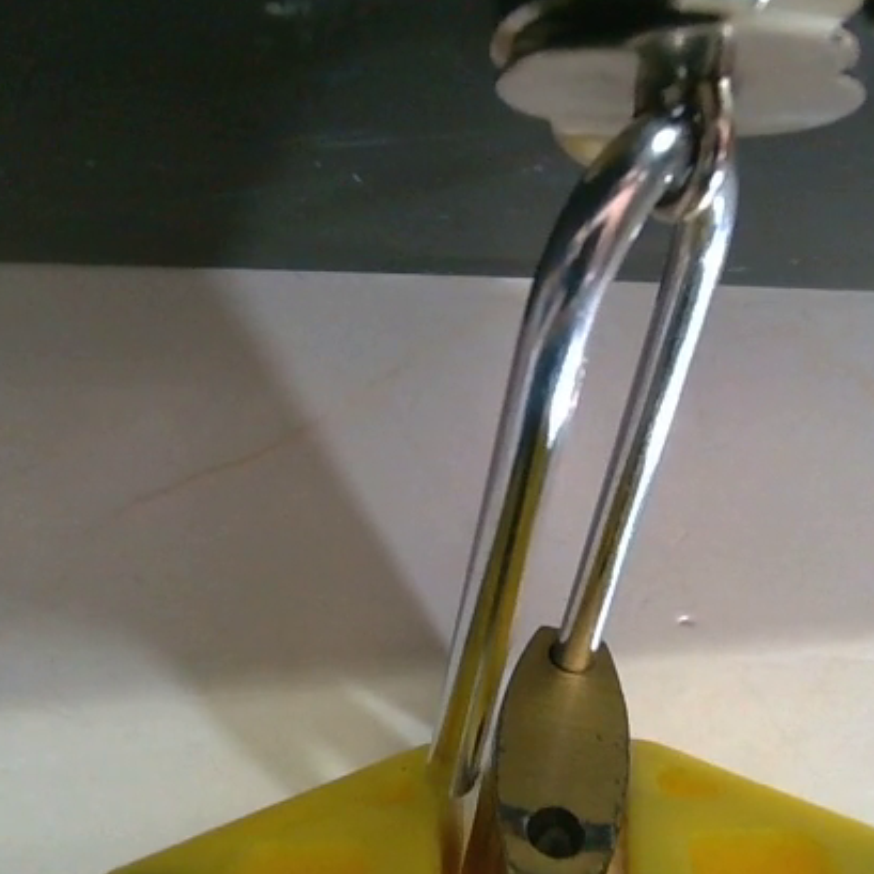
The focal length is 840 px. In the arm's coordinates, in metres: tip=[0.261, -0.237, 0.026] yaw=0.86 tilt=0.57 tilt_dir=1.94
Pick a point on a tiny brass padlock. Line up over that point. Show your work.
Tiny brass padlock: pixel (556, 819)
Going straight down, the gripper lands at: (532, 788)
Gap right in the image ≈ -0.005 m, ignoring height (the point only appears right of the landing spot because of the viewpoint)
Gap up in the image ≈ 0.004 m
Image right, in the arm's axes = (cos(yaw), sin(yaw)) = (cos(0.86), sin(0.86)) = (0.652, 0.758)
Image up, in the arm's axes = (-sin(yaw), cos(yaw)) = (-0.758, 0.652)
Move = gap right × image right + gap up × image up = -0.005 × (0.652, 0.758) + 0.004 × (-0.758, 0.652) = (-0.006, -0.001) m
Target = tip + move = (0.261, -0.237) + (-0.006, -0.001) = (0.255, -0.238) m
Distance to move = √((-0.006)² + (-0.001)²) = 0.006 m
Lined up to begin with (within 0.02 m)? 0.006 < 0.02, so yes
